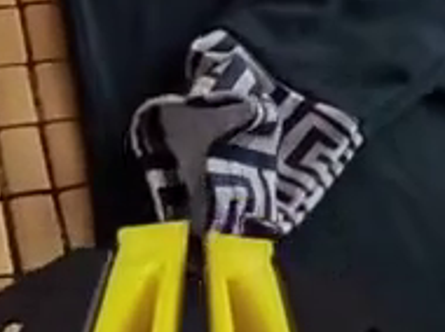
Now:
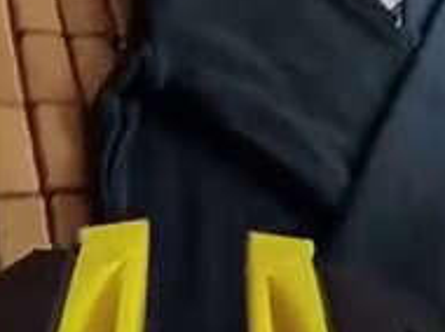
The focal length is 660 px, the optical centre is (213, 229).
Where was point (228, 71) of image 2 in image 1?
out of view
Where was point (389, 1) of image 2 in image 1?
out of view
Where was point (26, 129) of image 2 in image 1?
out of view
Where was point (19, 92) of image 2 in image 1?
out of view
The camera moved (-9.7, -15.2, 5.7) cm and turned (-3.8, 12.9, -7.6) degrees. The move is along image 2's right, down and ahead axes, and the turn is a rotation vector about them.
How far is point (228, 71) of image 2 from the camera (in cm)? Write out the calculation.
Match in image 1: out of view, so can't triangulate
Depth by eye ≈ 31.1 cm
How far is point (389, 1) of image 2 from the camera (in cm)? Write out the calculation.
Match in image 1: out of view, so can't triangulate
Depth by eye ≈ 40.5 cm
